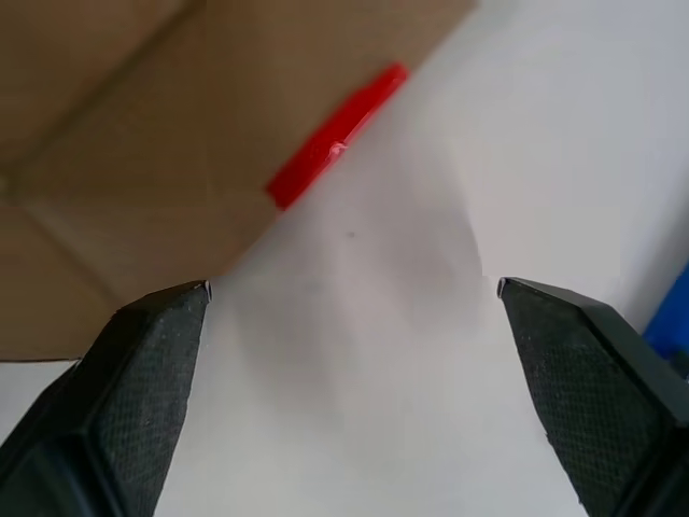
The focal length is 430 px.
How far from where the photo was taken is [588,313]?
7.1 centimetres

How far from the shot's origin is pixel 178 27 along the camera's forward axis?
114mm

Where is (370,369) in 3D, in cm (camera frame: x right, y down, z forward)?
(0.9, 3.1, 11.5)

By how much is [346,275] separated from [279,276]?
0.060 ft

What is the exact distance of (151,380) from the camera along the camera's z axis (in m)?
0.069

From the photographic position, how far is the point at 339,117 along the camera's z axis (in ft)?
0.364

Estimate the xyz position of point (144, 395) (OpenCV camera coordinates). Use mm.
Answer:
(-30, 22, 67)

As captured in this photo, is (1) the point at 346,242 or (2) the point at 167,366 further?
(1) the point at 346,242

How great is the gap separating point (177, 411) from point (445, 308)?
0.073 m

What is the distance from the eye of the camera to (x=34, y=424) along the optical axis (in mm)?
56

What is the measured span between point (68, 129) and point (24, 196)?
2.1 centimetres

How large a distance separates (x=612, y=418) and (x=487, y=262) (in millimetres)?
61

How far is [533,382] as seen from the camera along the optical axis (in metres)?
0.087

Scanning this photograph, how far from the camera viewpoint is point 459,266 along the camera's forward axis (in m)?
0.119

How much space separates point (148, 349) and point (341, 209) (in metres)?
0.064

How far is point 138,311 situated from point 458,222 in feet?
0.279

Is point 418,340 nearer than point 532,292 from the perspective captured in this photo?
No

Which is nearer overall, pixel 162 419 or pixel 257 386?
pixel 162 419

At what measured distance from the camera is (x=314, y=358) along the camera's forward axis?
11.3 centimetres

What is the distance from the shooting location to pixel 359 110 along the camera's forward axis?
11.1cm

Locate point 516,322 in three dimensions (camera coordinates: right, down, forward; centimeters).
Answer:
(4.1, 1.5, 9.6)
